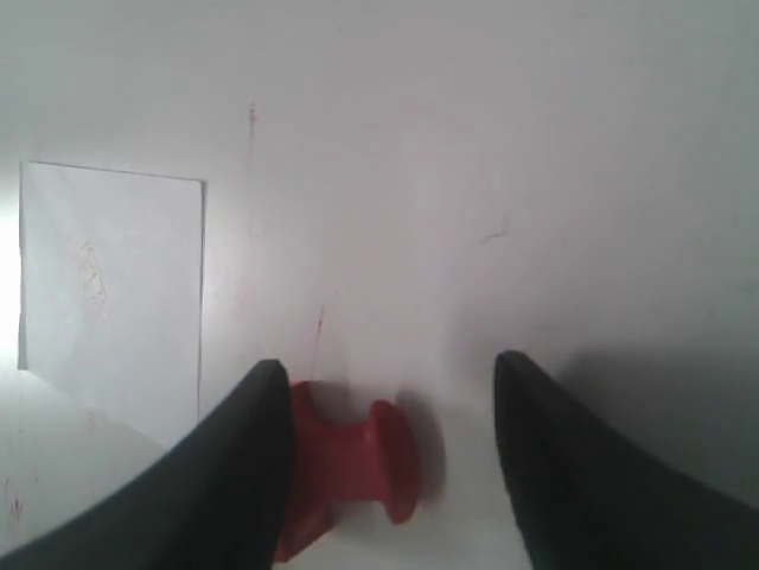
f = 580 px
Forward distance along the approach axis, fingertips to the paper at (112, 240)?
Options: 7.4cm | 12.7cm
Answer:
12.7cm
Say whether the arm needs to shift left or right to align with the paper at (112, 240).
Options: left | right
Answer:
left
